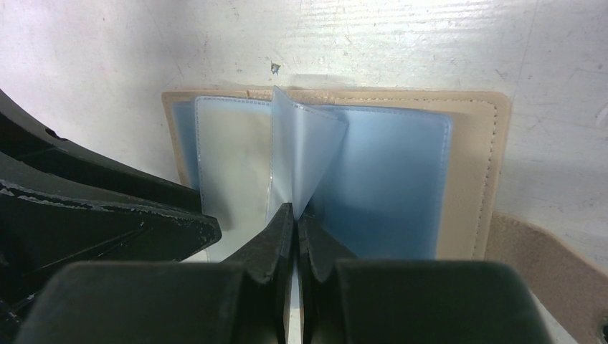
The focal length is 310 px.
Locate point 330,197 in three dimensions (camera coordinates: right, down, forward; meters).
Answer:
(0.012, 0.011, 0.131)

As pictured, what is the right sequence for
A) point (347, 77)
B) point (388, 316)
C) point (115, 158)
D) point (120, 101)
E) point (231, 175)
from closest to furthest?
point (388, 316), point (347, 77), point (231, 175), point (120, 101), point (115, 158)

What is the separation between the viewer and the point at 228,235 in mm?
170

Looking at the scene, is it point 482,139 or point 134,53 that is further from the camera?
point 134,53

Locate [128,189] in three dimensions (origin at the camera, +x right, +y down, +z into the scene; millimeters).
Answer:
(-86, 9, 154)

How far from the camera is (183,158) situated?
180 mm

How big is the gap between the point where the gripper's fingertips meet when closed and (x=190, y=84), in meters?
0.087

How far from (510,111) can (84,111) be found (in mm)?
268

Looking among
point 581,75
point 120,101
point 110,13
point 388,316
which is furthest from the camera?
point 120,101

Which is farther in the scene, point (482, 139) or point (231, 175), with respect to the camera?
point (231, 175)

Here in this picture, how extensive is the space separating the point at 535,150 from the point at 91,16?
241mm

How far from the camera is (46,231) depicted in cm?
11.3

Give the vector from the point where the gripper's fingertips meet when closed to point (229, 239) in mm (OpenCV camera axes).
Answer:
(-36, 19, 21)

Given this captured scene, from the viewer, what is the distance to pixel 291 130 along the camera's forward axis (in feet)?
0.395

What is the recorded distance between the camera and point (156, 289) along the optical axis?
0.104 ft

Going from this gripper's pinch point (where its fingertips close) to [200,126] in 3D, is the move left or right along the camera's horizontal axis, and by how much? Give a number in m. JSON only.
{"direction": "left", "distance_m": 0.046}

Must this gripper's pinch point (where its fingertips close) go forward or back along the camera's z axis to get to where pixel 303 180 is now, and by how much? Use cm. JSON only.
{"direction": "back", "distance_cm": 2.7}

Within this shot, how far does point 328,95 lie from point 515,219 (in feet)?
0.268

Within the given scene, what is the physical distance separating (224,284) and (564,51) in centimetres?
10.8

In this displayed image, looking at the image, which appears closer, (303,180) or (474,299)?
(474,299)

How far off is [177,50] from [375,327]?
0.558 ft

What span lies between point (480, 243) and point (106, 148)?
249mm

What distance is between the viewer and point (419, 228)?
118mm

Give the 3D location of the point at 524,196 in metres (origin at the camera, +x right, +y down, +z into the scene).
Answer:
(0.075, 0.008, 0.103)

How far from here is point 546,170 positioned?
98 millimetres

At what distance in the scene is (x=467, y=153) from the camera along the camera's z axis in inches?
4.23

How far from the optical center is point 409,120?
0.109 meters
